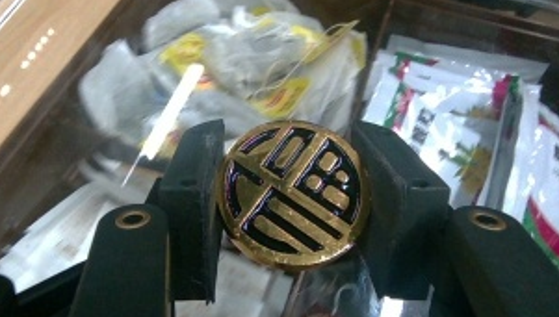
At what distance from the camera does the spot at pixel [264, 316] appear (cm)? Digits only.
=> 16
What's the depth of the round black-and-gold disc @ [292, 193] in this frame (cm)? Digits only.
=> 10
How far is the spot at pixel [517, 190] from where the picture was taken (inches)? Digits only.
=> 6
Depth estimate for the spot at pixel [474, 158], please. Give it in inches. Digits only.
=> 7
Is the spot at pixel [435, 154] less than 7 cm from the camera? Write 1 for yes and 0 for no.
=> 0
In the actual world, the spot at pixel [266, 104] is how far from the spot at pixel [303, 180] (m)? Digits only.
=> 0.10
